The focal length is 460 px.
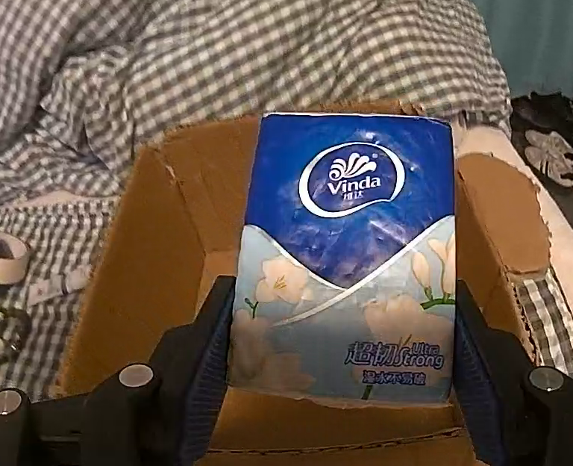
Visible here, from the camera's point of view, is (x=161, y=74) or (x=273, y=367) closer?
(x=273, y=367)

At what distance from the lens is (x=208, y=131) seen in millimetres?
387

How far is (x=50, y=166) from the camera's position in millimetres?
588

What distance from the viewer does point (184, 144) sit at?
0.393 meters

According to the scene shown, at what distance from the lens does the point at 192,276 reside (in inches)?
17.09

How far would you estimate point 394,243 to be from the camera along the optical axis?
104 mm

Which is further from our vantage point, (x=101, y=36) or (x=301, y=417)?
(x=101, y=36)

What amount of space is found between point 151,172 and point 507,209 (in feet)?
0.914

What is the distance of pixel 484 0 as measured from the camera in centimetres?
129.3

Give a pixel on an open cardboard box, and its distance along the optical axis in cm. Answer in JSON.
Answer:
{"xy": [148, 266], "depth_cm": 35.1}

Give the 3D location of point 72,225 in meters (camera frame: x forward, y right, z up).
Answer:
(0.547, -0.274, 0.002)

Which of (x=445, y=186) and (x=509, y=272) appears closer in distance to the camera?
(x=445, y=186)

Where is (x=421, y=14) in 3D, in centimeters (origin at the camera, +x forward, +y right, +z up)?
(50.6, 16.3, 26.8)

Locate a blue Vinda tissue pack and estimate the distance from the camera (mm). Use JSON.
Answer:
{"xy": [350, 236], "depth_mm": 106}

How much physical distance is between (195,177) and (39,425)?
0.355m

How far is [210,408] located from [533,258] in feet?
0.647

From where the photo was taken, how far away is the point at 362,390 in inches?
3.80

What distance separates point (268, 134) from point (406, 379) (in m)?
0.069

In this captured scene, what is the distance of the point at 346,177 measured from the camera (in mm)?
110
